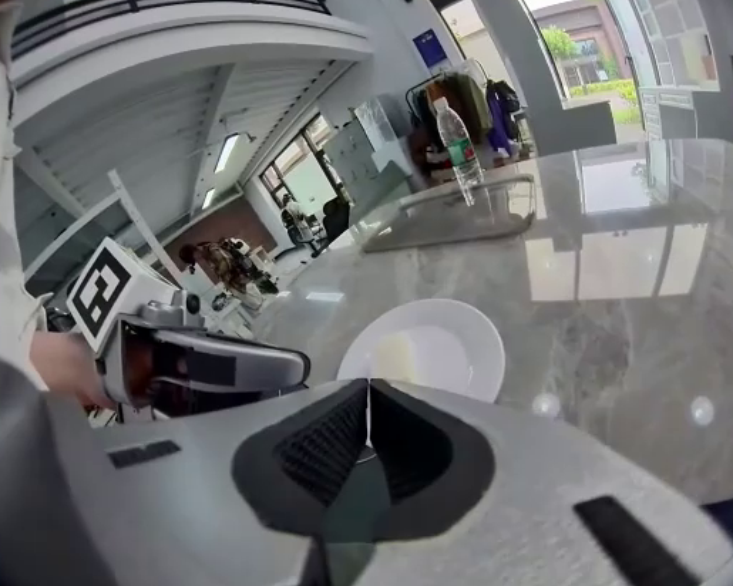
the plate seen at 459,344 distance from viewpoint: 0.174 m.
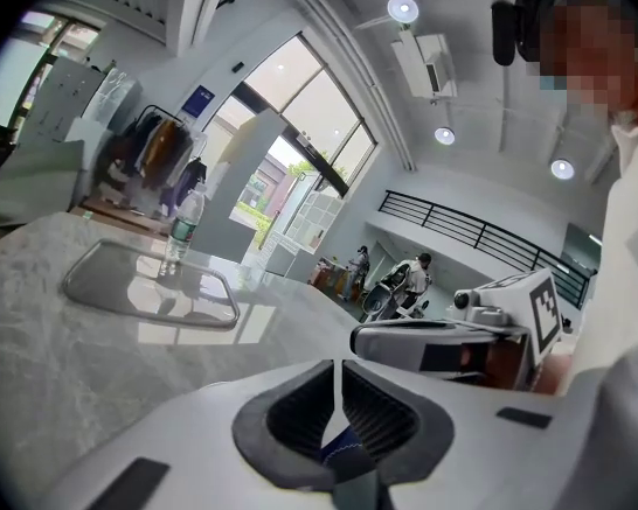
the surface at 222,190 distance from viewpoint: 1.527 m.
